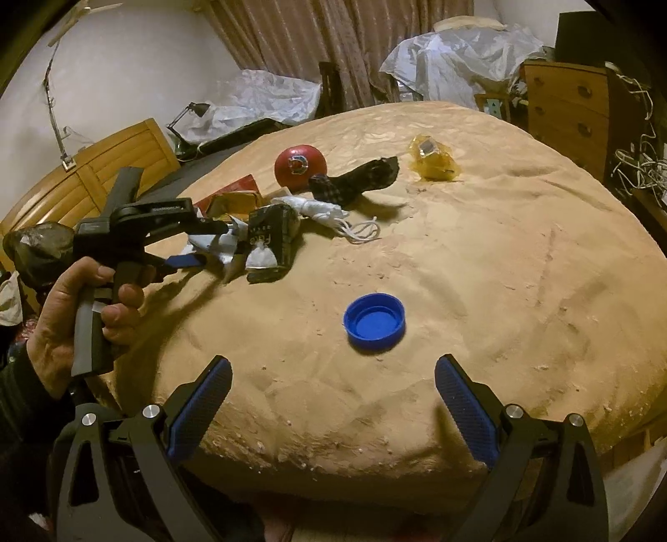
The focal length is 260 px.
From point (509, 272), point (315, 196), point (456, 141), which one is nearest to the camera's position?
point (509, 272)

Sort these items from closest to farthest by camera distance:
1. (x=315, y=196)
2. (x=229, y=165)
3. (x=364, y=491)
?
(x=364, y=491), (x=315, y=196), (x=229, y=165)

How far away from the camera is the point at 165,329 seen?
0.205 meters

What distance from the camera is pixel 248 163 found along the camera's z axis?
68.5 cm

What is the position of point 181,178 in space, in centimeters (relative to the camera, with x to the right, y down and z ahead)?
(-74.3, -50.8, 101.5)

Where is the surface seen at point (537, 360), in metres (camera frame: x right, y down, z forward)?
(0.112, 0.043, 0.103)

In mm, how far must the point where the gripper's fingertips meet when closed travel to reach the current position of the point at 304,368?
26

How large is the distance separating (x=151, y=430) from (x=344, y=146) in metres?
0.587

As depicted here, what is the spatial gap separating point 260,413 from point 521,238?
231 mm

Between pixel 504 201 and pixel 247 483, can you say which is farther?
pixel 504 201

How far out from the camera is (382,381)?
125mm

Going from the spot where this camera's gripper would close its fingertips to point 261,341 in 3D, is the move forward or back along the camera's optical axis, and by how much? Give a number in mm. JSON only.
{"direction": "forward", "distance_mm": 35}

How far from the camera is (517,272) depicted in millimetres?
147

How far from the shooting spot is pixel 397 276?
0.177m

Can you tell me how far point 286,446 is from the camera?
0.381 ft

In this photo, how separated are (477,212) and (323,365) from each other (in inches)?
7.61

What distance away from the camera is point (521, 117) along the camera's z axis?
1.062 metres

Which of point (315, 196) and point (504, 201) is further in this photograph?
point (315, 196)

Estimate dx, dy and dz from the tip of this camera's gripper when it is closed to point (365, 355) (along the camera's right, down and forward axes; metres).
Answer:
(0.017, 0.004, 0.010)

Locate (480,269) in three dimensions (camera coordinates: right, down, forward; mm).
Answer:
(103, -9, 159)

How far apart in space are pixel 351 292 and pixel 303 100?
2.117 meters

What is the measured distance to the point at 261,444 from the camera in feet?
0.396

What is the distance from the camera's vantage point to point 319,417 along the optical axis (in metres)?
0.120

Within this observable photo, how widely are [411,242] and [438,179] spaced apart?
13.2 cm

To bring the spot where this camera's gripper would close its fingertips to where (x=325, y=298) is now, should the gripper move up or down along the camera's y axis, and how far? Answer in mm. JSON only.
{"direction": "up", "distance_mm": 25}

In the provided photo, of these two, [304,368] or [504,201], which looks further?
[504,201]

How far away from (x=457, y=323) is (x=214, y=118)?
2113 millimetres
